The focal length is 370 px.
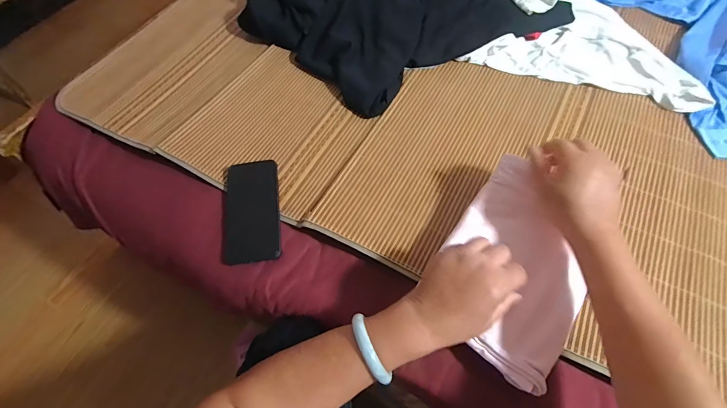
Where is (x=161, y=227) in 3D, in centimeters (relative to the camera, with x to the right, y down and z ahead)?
(-32.6, 3.7, 57.6)

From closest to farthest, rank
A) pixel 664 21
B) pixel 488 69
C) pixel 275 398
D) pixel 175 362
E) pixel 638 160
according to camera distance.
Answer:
1. pixel 275 398
2. pixel 638 160
3. pixel 488 69
4. pixel 664 21
5. pixel 175 362

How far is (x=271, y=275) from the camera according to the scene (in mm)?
514

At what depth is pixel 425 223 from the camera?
54.9 centimetres

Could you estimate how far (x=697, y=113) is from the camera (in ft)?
2.173

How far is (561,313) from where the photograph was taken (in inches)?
17.73

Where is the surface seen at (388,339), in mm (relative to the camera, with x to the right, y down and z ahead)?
(25, 139, 381)

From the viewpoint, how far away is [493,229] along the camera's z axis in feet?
1.603

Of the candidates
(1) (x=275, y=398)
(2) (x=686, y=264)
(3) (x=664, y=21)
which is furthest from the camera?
(3) (x=664, y=21)

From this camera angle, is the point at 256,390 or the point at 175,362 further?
the point at 175,362

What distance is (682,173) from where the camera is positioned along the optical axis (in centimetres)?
60.4

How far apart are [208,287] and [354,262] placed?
0.746ft

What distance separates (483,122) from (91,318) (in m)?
1.061

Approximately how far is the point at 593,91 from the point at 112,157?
0.865m

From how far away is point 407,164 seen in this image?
0.612m

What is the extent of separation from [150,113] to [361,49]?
0.413 metres

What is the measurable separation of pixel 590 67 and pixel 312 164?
1.801 feet

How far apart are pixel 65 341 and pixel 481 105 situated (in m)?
1.136

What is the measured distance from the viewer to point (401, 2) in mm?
744

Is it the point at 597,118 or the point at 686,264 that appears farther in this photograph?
the point at 597,118

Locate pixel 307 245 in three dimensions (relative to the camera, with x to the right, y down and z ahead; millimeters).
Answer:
(-82, 59, 528)

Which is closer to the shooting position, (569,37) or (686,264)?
(686,264)

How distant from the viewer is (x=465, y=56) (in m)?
0.725
